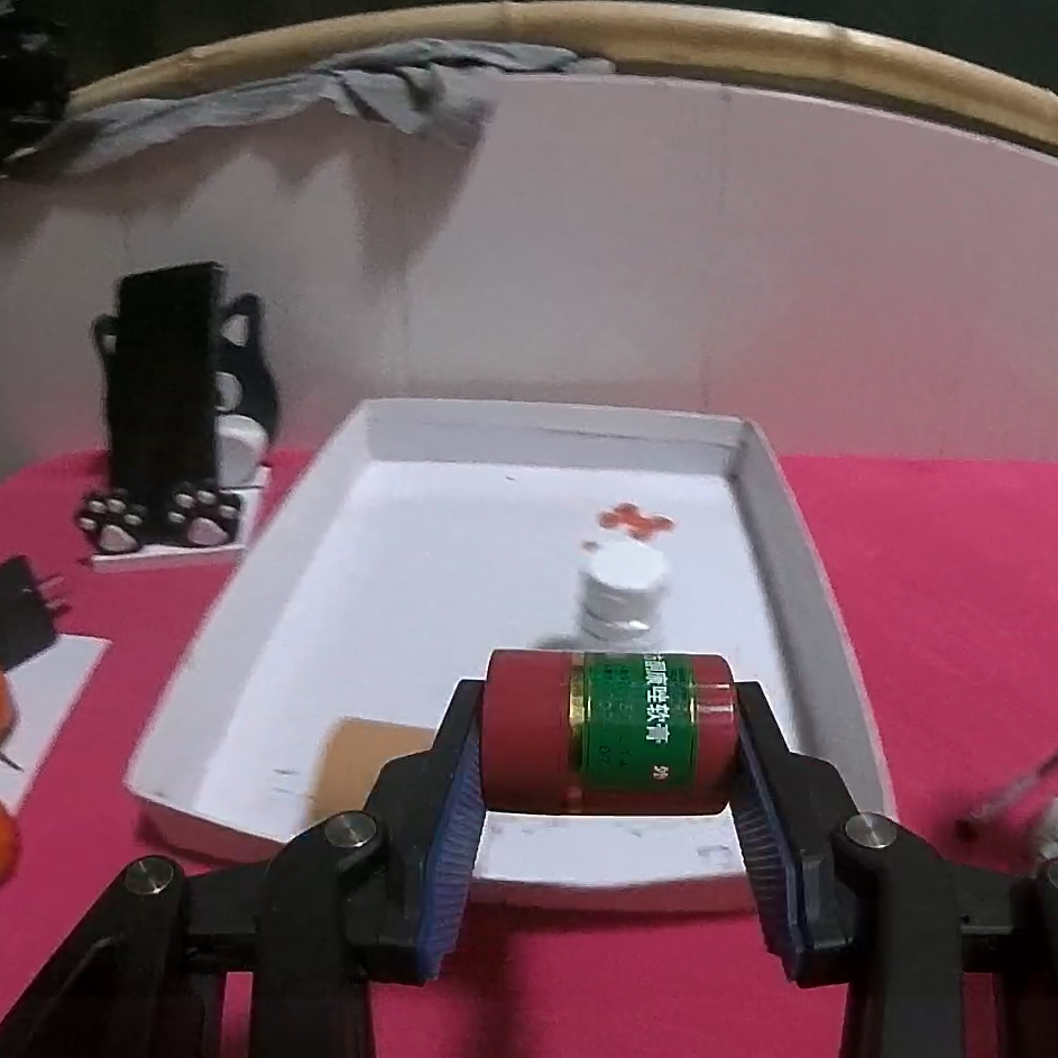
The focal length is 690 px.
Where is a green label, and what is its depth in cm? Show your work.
Position in the image: (635, 697)
Opposite edges: (637, 655), (637, 788)
Size in pixels = 788 - 655 = 133 px
True size ≈ 2.1 cm
Distance = focal length · true size / size in pixels = 690 · 2.1 / 133 = 10.9 cm
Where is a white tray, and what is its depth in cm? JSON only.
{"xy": [430, 540], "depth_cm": 37.0}
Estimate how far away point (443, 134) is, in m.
0.328
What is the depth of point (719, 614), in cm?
33.0
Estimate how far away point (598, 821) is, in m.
0.231
